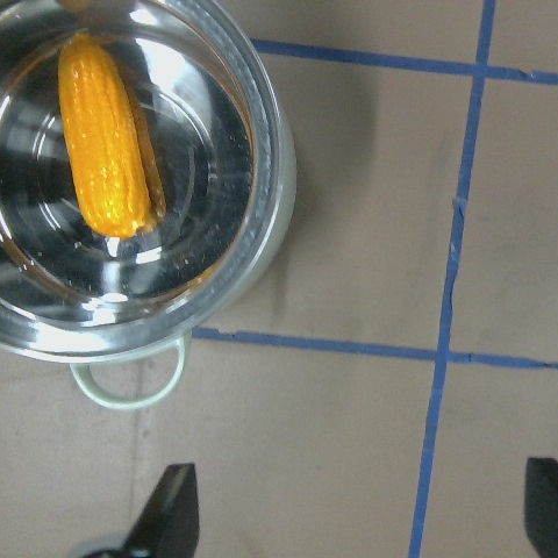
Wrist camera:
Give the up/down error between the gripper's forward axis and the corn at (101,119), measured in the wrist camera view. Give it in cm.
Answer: Up 14.4 cm
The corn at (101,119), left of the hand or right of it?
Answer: Left
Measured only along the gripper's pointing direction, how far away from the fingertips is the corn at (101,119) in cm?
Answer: 20.3 cm
